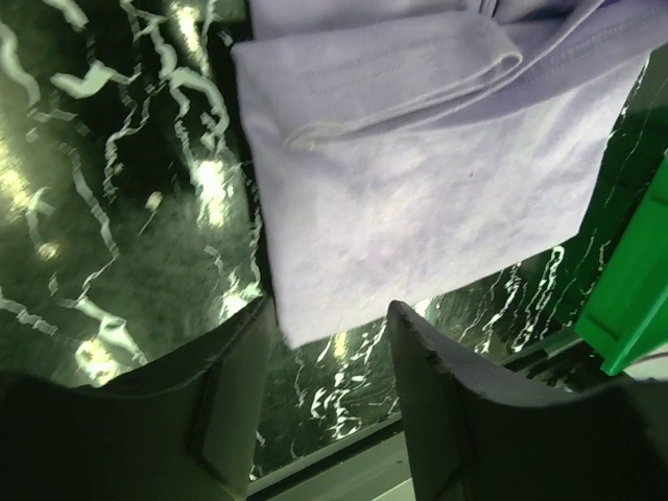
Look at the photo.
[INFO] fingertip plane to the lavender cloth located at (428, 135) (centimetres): 8
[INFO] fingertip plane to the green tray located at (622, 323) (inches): 5
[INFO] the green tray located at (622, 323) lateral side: right
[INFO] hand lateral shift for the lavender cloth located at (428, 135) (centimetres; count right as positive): +4
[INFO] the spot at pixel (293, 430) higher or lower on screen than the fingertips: lower
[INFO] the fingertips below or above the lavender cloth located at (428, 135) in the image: below
